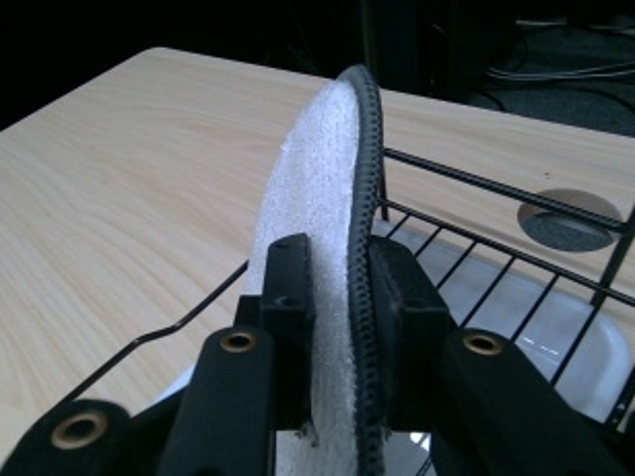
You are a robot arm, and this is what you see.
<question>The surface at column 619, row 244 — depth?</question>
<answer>7 inches</answer>
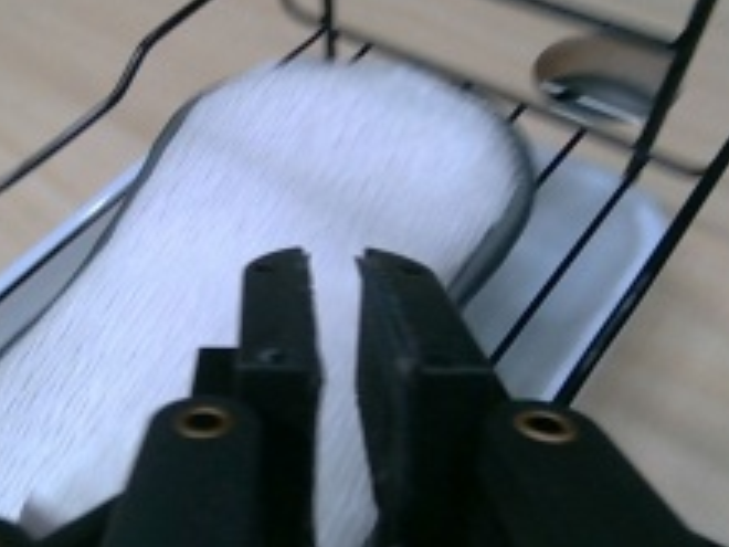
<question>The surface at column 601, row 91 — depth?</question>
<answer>11 inches</answer>
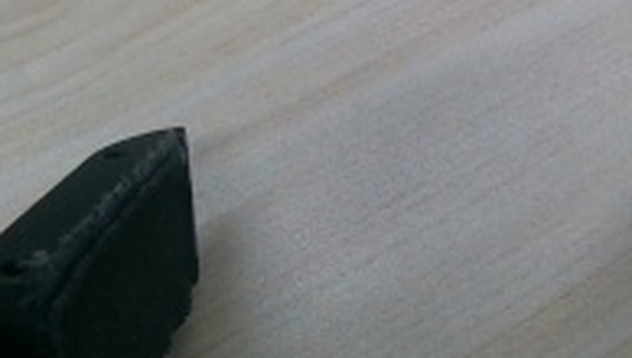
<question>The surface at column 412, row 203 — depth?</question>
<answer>5 inches</answer>
